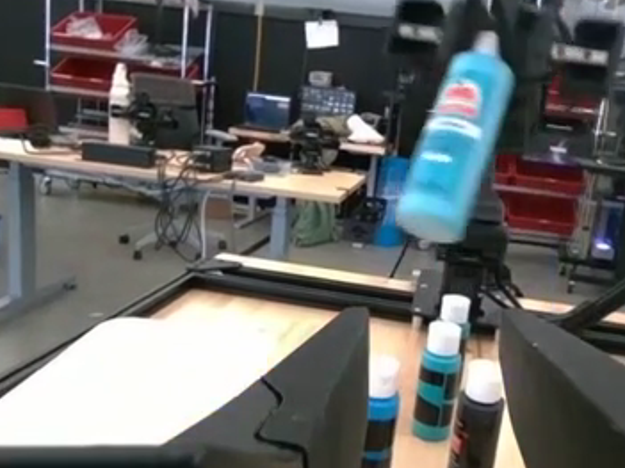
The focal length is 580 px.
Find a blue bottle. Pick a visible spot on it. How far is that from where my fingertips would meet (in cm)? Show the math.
Where the fingertips would meet: at (439, 339), depth ≈ 11.0 cm
Blue bottle: at (438, 381), depth ≈ 48.0 cm
Forward = object depth - fingertip depth = 48.0 - 11.0 = 37.0 cm
Right of the fingertips ≈ 3.4 cm
Down from the fingertips ≈ 10.0 cm
Total distance = √(forward² + right² + down²) = √(37.0² + 3.4² + 10.0²) = 38.5 cm
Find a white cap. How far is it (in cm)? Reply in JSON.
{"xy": [485, 381], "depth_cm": 40.9}
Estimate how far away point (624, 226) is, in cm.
405.0
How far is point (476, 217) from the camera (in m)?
0.714
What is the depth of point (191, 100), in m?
3.128
